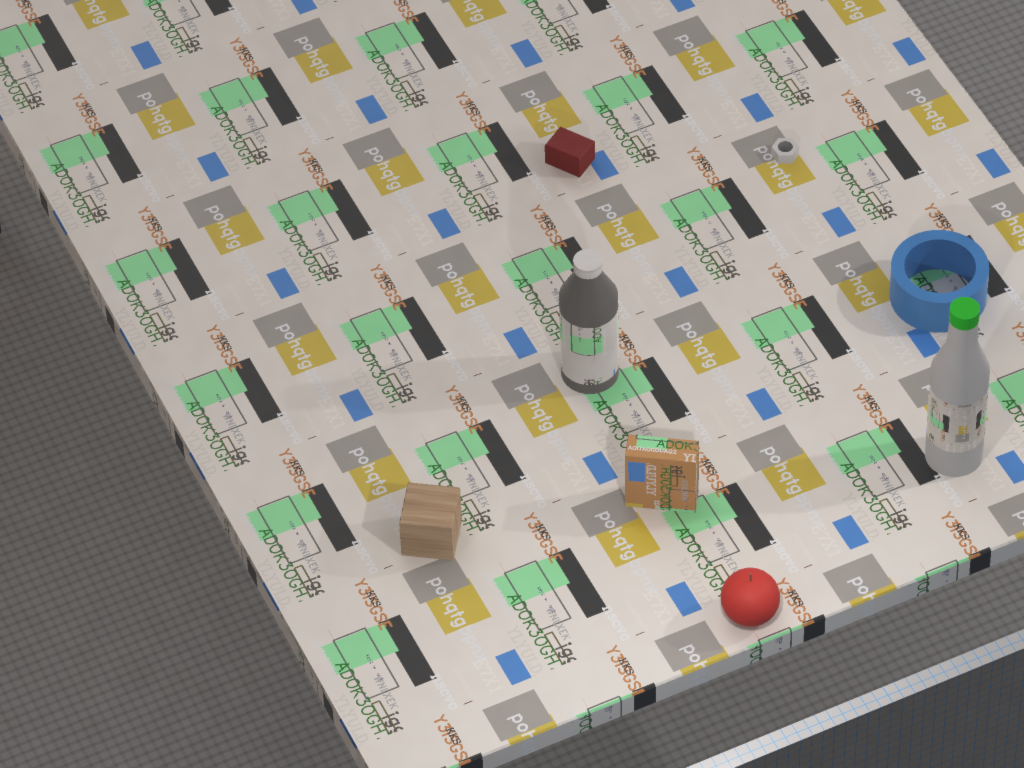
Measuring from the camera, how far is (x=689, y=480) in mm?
4706

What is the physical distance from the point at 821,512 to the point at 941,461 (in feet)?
0.44

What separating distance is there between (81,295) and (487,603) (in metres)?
1.33

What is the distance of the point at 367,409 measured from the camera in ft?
15.90

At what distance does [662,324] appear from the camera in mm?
4912

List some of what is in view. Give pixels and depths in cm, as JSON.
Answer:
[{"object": "block", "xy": [569, 152], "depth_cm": 503.4}]

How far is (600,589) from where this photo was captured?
15.370 feet

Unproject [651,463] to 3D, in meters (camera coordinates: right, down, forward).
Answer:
(0.142, 0.081, 4.693)

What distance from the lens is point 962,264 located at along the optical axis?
4.93 meters

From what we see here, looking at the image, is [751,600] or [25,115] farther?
[25,115]

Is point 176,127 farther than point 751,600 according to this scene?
Yes

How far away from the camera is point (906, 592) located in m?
4.69

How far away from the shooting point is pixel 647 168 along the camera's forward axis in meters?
5.06

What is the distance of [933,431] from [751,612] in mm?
289

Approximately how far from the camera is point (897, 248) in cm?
490.8

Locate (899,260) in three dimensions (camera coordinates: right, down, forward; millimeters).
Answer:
(411, -131, 4897)

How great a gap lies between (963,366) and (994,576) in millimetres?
922
